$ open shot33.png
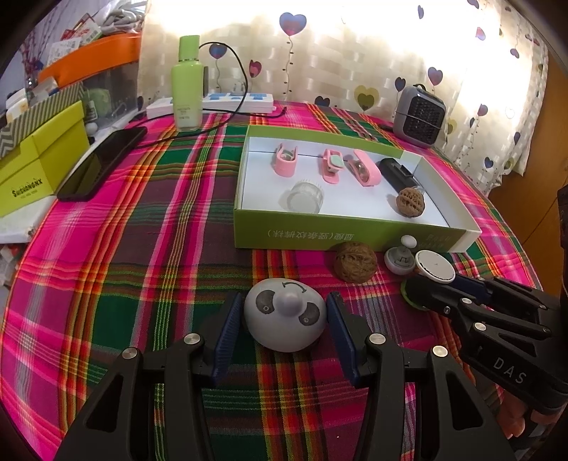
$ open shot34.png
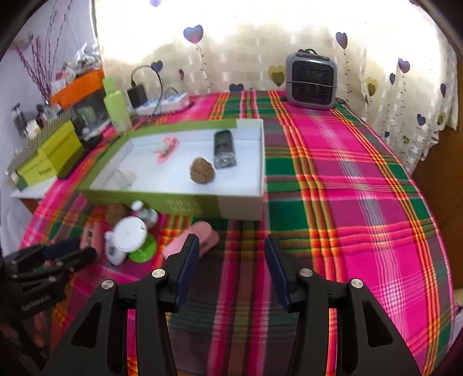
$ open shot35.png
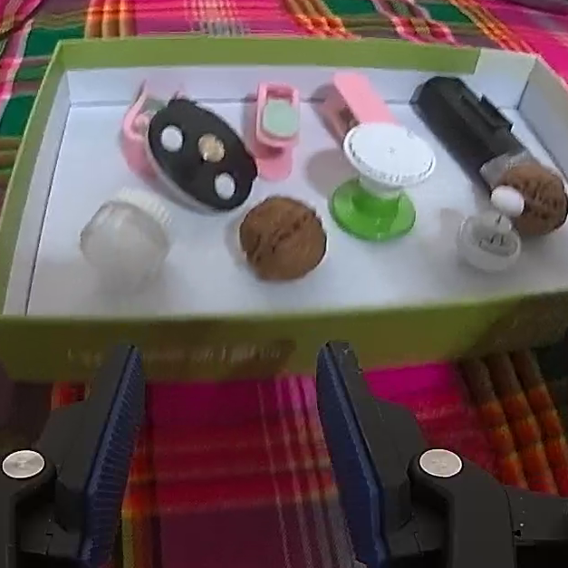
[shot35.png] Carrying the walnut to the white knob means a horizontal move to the right in the frame.
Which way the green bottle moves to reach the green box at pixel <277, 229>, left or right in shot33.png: right.
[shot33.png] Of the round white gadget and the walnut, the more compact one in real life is the walnut.
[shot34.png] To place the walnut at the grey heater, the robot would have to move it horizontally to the right in the image.
